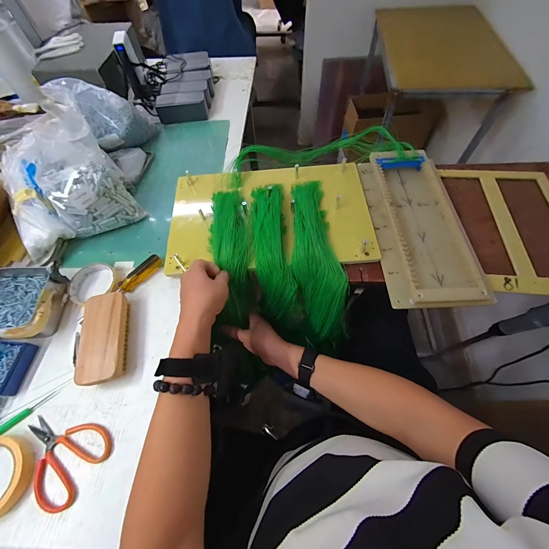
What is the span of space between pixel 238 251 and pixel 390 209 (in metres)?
0.29

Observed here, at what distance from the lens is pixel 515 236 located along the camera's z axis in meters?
0.47

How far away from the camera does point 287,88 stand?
2148mm

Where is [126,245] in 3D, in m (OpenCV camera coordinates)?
(-0.308, -0.061, 0.544)

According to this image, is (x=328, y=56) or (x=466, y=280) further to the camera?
(x=328, y=56)

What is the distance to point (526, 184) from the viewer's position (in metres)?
0.53

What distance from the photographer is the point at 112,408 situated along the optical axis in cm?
39.4

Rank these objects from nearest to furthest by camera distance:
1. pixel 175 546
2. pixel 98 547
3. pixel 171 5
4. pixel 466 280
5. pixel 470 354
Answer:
1. pixel 175 546
2. pixel 98 547
3. pixel 466 280
4. pixel 470 354
5. pixel 171 5

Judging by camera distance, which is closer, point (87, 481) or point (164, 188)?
point (87, 481)

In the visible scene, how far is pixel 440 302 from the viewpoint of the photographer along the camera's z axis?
40.0 cm

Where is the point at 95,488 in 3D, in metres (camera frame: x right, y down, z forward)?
(-0.236, 0.284, 0.346)

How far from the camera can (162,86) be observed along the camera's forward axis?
0.72 meters

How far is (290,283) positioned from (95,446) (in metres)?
0.38

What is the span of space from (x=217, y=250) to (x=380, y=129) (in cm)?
44.2

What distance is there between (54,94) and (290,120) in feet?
4.94

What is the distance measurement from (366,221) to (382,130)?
224 mm

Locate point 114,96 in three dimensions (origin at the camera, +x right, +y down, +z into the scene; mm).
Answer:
(-338, -377, 554)

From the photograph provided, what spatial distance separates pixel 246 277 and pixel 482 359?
2.789ft

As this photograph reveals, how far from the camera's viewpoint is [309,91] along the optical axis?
1276 mm

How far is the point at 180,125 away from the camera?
0.71 metres

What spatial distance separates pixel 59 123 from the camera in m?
0.55

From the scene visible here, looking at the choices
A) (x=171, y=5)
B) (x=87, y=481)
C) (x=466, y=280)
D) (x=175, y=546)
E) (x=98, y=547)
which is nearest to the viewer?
(x=175, y=546)

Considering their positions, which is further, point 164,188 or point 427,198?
point 164,188
